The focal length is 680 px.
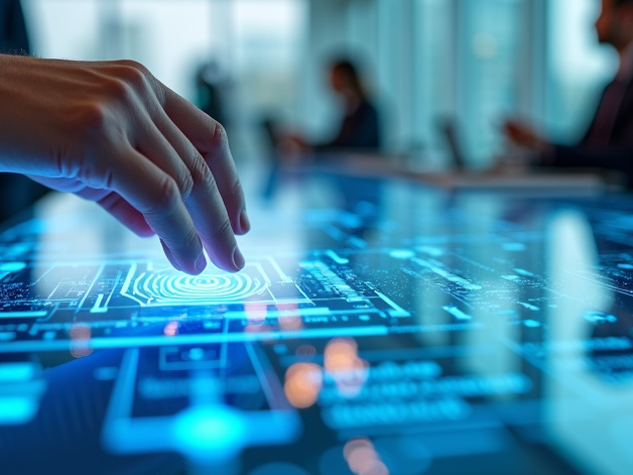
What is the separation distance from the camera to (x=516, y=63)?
224 inches

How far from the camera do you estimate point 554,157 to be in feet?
8.23

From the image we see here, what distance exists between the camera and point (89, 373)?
0.38m

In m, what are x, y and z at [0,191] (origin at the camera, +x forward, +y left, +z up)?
(1.64, 0.79, 0.12)

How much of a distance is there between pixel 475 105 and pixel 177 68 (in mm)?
4892

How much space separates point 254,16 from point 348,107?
5014 mm

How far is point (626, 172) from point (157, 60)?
817cm

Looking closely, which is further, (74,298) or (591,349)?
(74,298)

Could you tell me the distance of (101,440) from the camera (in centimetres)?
30

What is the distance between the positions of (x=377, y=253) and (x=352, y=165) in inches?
87.2

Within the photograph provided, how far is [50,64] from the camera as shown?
1.73 feet

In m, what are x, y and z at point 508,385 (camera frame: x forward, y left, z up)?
(0.37, -0.10, -0.08)

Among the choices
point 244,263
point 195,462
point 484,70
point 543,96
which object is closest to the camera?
point 195,462

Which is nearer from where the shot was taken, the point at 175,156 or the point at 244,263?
the point at 175,156

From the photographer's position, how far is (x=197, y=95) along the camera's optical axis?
22.0 ft

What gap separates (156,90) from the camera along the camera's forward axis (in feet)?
1.95

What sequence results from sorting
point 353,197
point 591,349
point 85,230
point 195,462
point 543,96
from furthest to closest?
point 543,96 → point 353,197 → point 85,230 → point 591,349 → point 195,462

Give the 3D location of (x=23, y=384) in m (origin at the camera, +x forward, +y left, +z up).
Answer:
(0.36, 0.16, -0.08)

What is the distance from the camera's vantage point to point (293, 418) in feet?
1.06

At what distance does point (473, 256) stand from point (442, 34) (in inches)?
264

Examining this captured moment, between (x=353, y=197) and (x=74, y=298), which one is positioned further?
(x=353, y=197)

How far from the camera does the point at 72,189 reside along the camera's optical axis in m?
0.75

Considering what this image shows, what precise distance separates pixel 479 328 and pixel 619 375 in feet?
0.34
